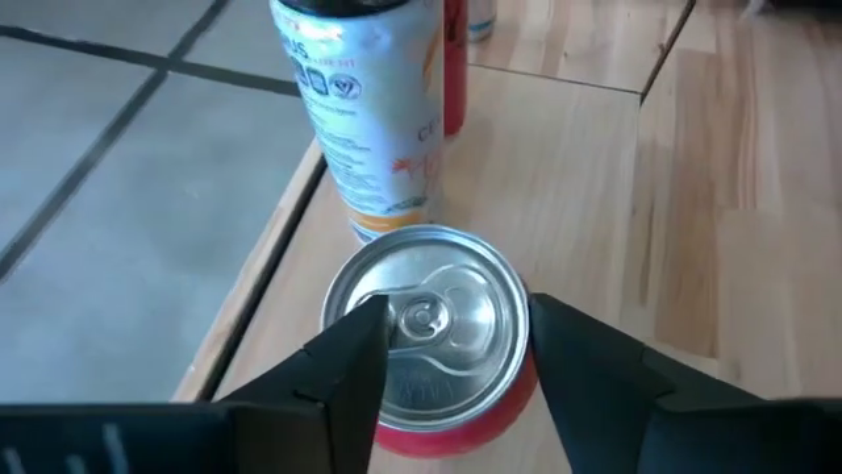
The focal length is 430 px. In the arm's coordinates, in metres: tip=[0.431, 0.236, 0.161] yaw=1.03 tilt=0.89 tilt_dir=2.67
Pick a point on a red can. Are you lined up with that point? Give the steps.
Red can: at (454, 117)
Where the gripper would land if lowered vertically: (463, 316)
Offset right in the image: about 0.001 m
Offset up in the image: about 0.175 m
Image right, in the arm's axes = (cos(yaw), sin(yaw)) = (cos(1.03), sin(1.03)) = (0.515, 0.857)
Image up, in the arm's axes = (-sin(yaw), cos(yaw)) = (-0.857, 0.515)
Move = offset right * image right + offset up * image up = 0.001 * (0.515, 0.857) + 0.175 * (-0.857, 0.515) = (-0.149, 0.091) m
Goal = tip + move = (0.431, 0.236) + (-0.149, 0.091) = (0.282, 0.327) m
Length of the move = sqrt((-0.149)^2 + 0.091^2) = 0.175 m
Lined up (within 0.02 m)? 0.175 >= 0.02, so no
